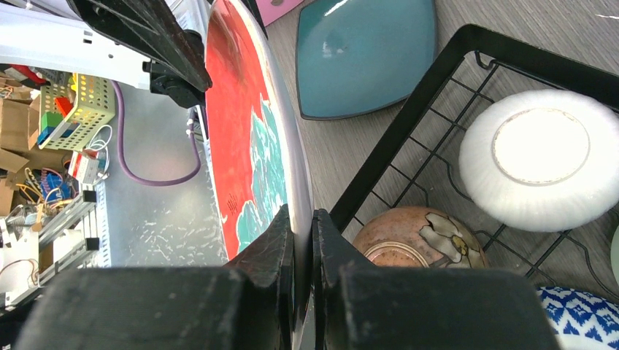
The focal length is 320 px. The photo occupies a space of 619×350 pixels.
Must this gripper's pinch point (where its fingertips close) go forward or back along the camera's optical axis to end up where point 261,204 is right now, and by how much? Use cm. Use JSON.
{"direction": "forward", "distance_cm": 5.8}

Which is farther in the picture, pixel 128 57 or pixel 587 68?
pixel 128 57

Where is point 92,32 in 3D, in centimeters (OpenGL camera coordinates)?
(-25.8, 16.9, -36.7)

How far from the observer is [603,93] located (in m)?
0.237

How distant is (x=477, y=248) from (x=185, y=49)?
26.2 centimetres

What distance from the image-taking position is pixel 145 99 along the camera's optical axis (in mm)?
681

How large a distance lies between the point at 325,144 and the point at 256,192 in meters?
0.218

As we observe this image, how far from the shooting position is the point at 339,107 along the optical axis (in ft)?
1.293

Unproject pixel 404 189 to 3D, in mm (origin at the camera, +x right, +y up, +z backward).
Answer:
(103, -15, -349)

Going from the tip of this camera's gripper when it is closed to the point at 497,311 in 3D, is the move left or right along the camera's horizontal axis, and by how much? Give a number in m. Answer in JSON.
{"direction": "right", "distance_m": 0.022}

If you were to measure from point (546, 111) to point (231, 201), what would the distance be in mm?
246

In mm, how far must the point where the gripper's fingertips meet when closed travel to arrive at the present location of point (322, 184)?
263

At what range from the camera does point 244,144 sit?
0.225 metres

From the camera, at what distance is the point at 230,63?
20.0cm

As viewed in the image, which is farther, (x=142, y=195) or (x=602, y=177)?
(x=142, y=195)

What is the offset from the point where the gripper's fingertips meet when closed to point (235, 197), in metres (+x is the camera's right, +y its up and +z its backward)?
(-0.060, -0.001, -0.111)

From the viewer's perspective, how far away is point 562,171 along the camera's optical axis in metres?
0.207

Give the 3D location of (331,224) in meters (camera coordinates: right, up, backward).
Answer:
(0.007, -0.017, -0.114)

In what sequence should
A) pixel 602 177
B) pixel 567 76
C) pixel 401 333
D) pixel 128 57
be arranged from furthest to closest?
pixel 128 57
pixel 567 76
pixel 602 177
pixel 401 333

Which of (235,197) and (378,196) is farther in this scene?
(378,196)

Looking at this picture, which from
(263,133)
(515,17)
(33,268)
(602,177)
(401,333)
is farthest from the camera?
(33,268)

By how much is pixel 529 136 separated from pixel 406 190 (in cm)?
12.6

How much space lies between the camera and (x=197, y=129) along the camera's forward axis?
560 mm

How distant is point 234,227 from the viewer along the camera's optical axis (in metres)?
0.269

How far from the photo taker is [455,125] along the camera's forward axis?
1.019 feet

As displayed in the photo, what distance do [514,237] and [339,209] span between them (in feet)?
0.522

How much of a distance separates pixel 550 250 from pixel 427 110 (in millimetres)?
166
